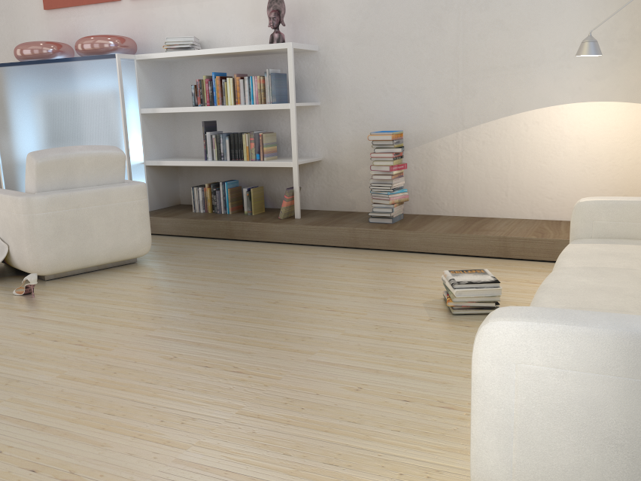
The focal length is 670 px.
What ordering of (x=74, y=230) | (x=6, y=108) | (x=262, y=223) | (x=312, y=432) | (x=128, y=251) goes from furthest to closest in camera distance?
(x=6, y=108) → (x=262, y=223) → (x=128, y=251) → (x=74, y=230) → (x=312, y=432)

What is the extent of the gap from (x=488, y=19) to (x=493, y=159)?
1030 mm

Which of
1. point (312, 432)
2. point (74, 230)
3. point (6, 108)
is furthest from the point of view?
point (6, 108)

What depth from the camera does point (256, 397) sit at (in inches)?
99.7

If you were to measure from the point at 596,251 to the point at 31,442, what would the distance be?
96.2 inches

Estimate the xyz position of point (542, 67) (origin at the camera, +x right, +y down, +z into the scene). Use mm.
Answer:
(1617, -1262, 4875)

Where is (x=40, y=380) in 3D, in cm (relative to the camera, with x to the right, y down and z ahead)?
(-116, 58, 277)

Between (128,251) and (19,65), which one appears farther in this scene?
(19,65)

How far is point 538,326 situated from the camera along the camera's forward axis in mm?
1548

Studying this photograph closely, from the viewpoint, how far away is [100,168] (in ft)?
15.0

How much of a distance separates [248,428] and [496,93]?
3.64m

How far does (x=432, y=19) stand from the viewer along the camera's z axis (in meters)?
5.16

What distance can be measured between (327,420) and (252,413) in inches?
11.1

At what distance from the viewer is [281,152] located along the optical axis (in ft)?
19.7

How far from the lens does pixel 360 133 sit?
561cm

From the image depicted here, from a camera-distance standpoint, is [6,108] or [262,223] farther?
[6,108]

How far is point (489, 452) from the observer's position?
1.66 meters

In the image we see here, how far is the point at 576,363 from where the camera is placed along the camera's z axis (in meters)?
1.52

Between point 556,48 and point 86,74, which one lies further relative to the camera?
point 86,74

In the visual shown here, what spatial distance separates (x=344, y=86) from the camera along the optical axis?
18.4 ft

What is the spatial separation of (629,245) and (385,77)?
2.84 metres

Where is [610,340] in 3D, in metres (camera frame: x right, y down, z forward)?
(0.65, 0.22, 1.48)

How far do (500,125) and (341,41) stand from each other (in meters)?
1.49
